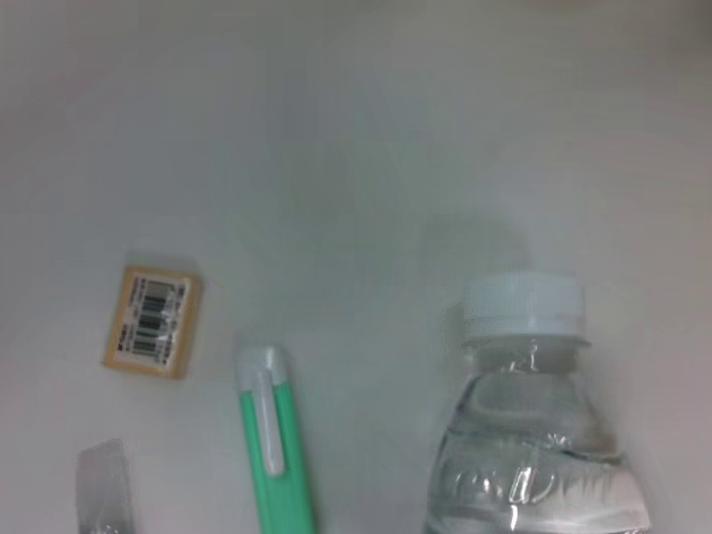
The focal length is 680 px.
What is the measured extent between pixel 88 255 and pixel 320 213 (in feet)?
0.245

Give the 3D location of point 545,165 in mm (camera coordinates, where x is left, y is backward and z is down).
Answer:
(-61, -222, -33)

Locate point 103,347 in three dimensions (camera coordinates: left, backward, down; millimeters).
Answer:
(78, -213, 25)

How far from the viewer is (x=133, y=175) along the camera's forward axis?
22.6 cm

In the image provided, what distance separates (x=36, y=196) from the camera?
0.739 ft

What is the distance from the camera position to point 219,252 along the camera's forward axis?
0.716 feet

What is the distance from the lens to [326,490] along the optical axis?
0.202 meters

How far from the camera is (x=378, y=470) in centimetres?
20.3

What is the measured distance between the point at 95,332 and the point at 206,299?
0.035m

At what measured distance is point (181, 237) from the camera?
0.220m

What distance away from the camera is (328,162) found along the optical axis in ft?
0.736

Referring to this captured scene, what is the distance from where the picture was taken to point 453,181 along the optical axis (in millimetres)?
222

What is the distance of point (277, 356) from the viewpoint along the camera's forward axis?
205 millimetres

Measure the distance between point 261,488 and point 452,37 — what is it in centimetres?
15.7

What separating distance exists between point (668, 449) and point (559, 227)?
7.3cm

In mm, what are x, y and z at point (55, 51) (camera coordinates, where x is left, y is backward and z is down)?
(102, -237, -74)

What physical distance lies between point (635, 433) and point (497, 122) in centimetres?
10.6

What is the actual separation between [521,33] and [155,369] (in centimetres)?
16.2
